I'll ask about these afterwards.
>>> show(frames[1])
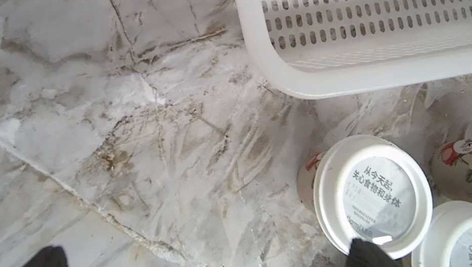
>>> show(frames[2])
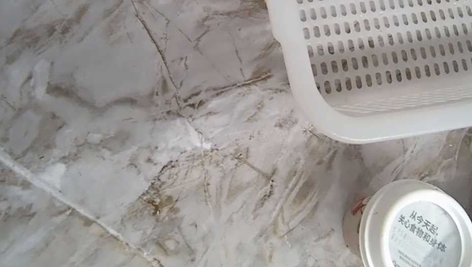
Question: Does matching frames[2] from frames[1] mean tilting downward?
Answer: no

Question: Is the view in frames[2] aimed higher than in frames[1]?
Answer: yes

